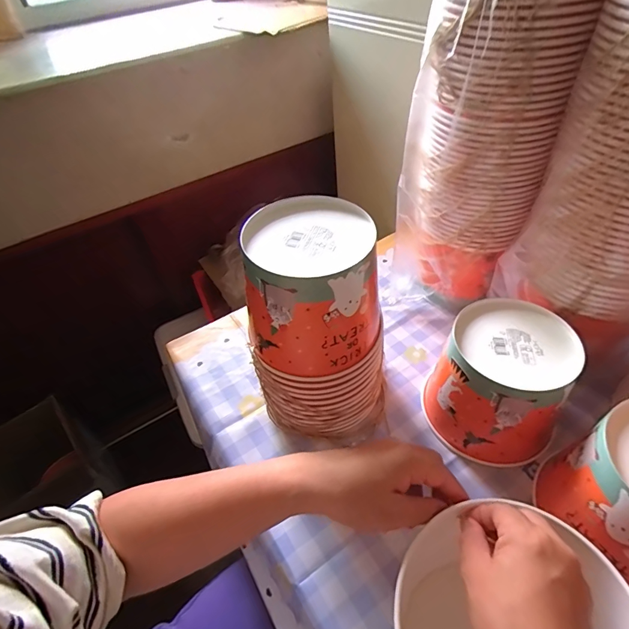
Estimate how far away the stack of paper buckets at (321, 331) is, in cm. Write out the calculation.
Endpoints: (305, 195), (319, 438)
True size ≈ 28.5 cm
Apparent size = sqrt((319 - 305)^2 + (438 - 195)^2) = 243 px
Focal length ≈ 400 px
Depth = focal length * true size / apparent size = 400 * 28.5 / 243 = 46.9 cm
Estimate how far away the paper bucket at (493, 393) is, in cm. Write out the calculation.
Endpoints: (537, 305), (465, 458)
True size ≈ 20.1 cm
Apparent size = sqrt((537 - 465)^2 + (458 - 305)^2) = 169 px
Depth = focal length * true size / apparent size = 400 * 20.1 / 169 = 47.6 cm
